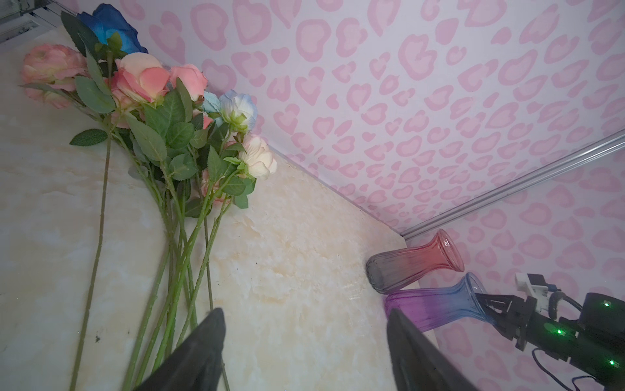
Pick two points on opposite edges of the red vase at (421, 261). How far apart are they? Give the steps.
Physical span ≈ 22.9 cm
Endpoints: (370, 282), (456, 248)
Span in the image = √((456 - 370)² + (282 - 248)²) = 92 px
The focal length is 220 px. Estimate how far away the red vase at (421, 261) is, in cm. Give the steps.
Depth = focal length · physical span / span in the image = 220 · 22.9 / 92 = 54.8 cm
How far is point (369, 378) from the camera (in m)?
0.450
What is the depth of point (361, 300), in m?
0.550
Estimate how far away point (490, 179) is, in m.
0.748
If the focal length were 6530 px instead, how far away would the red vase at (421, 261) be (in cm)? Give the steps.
Depth = focal length · physical span / span in the image = 6530 · 22.9 / 92 = 1625.4 cm
